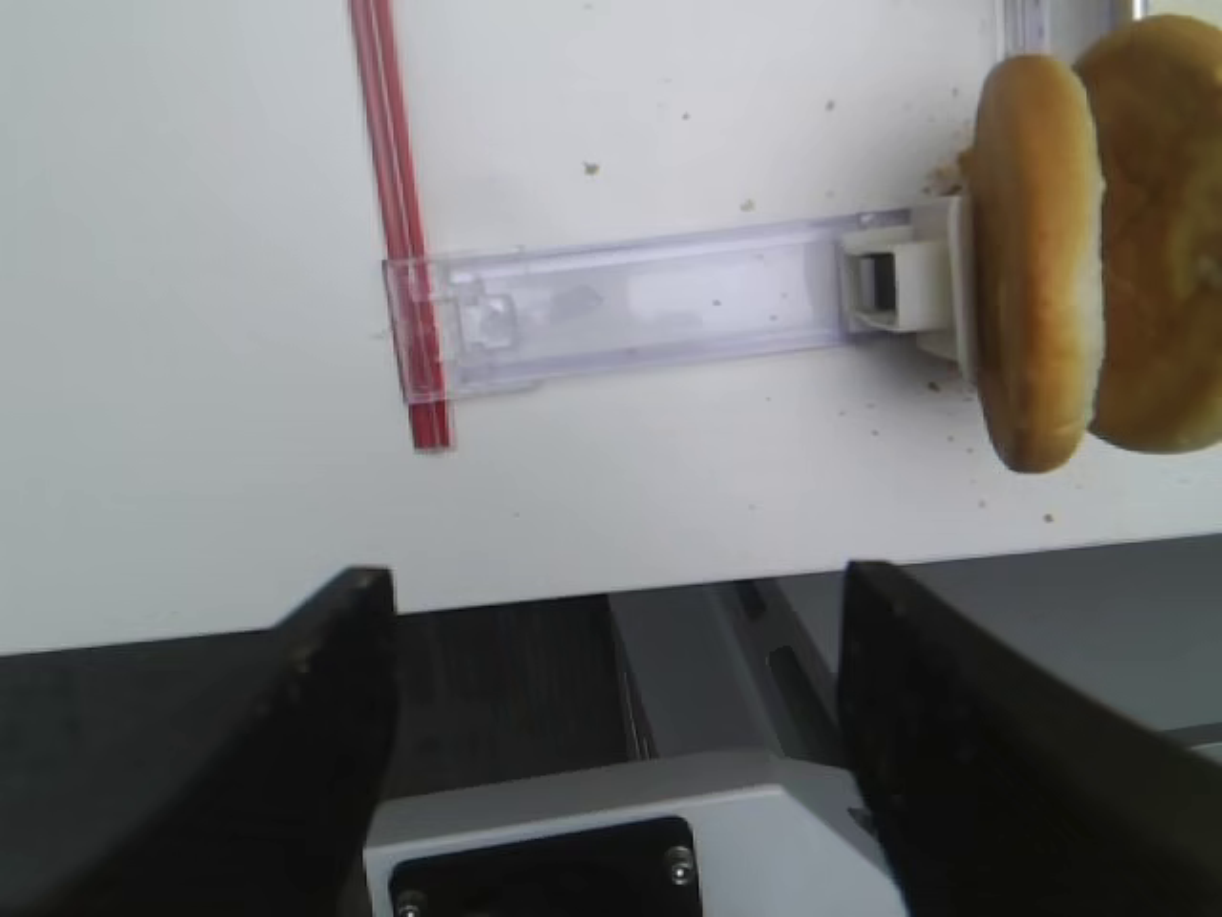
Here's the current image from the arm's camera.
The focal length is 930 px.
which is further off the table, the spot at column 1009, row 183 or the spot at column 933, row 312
The spot at column 1009, row 183

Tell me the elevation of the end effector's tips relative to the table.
14.3 centimeters

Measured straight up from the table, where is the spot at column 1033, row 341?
8.8 centimeters

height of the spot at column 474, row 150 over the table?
0.0 centimeters

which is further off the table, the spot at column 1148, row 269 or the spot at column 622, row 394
The spot at column 1148, row 269

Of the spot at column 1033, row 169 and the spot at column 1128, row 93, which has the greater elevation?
The spot at column 1033, row 169

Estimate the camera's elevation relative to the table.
25.7 centimeters

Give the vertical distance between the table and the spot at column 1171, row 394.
7.7 centimeters

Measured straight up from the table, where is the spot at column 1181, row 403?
7.9 centimeters

